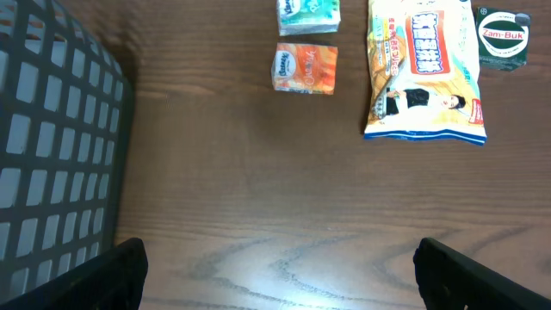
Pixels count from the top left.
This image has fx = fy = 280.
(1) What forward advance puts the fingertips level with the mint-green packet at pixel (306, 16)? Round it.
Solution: 30cm ahead.
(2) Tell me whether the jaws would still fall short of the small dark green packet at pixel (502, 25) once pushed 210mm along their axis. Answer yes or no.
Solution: Yes
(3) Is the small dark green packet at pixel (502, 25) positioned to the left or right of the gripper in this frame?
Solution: I'm going with right.
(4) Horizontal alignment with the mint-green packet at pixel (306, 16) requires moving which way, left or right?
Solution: From what I can see, right.
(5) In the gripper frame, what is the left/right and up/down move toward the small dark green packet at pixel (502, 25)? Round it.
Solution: Shift 26cm to the right and 7cm up.
